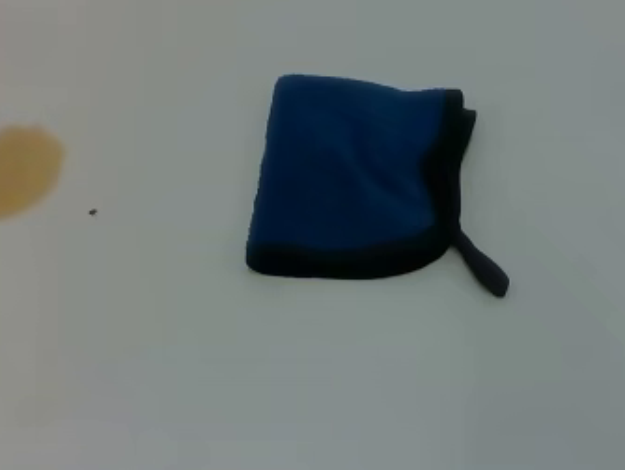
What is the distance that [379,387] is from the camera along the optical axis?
527 mm

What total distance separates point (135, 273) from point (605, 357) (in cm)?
23.5

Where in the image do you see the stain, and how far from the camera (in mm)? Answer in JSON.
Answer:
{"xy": [10, 174], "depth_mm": 621}

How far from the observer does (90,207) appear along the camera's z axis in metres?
0.604

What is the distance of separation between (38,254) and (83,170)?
0.056m

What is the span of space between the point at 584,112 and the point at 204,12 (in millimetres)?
230

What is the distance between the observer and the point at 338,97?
0.620m

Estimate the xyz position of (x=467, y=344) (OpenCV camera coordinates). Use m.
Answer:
(0.074, 0.052, 0.537)

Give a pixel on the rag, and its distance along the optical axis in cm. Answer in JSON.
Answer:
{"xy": [351, 176], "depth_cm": 59.0}

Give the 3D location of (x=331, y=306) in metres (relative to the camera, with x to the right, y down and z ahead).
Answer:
(0.009, 0.035, 0.556)

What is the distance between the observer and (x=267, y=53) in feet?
2.177

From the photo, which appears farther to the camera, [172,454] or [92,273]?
[92,273]

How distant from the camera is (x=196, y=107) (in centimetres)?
64.2

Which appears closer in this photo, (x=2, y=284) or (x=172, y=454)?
(x=172, y=454)

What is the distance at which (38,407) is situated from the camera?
0.535m

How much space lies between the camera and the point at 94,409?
53.2 cm

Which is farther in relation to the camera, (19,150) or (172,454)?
(19,150)

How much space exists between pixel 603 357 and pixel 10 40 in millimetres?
384

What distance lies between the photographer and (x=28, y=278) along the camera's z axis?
1.902 ft
